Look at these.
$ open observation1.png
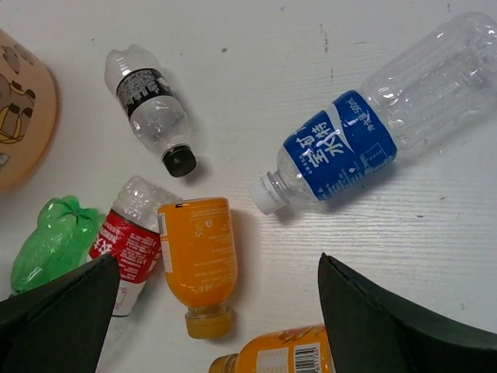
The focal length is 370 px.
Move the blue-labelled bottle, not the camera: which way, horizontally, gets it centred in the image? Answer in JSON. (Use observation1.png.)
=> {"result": "left"}
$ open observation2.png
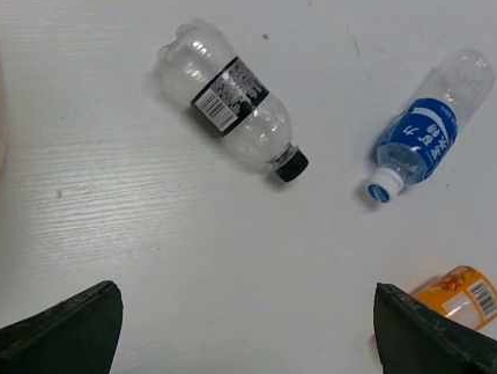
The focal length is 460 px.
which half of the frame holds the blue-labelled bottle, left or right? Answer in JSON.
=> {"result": "right"}
